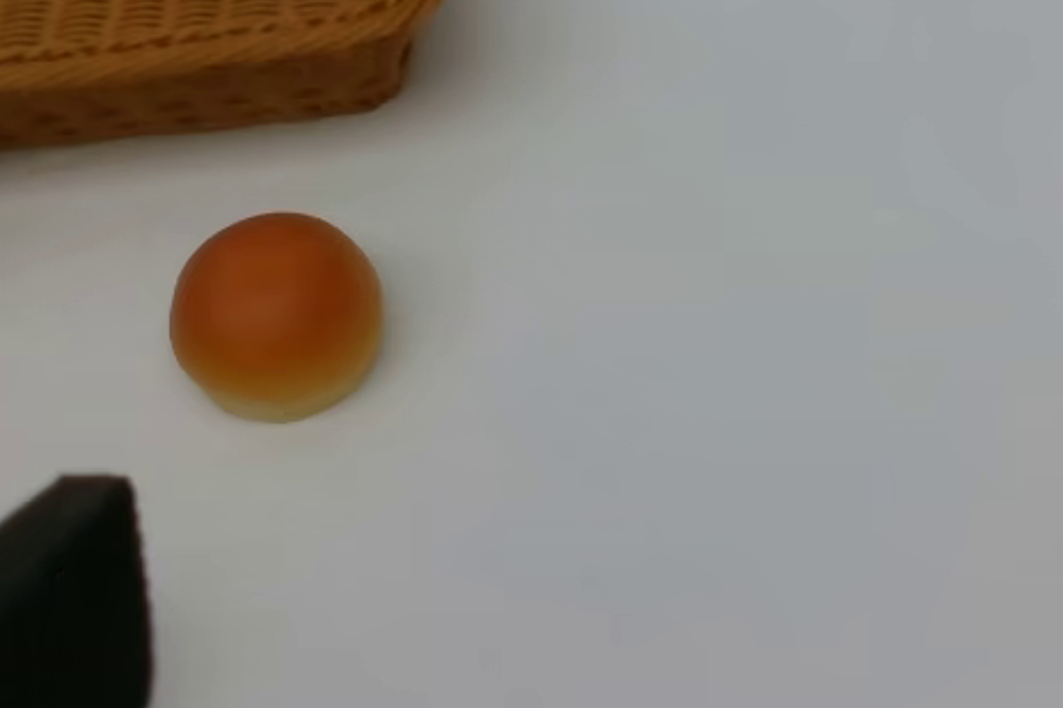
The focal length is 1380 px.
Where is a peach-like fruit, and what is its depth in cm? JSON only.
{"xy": [276, 315], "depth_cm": 42.2}
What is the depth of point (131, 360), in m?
0.470
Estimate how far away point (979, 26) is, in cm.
54.6
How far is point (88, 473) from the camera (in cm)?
44.2
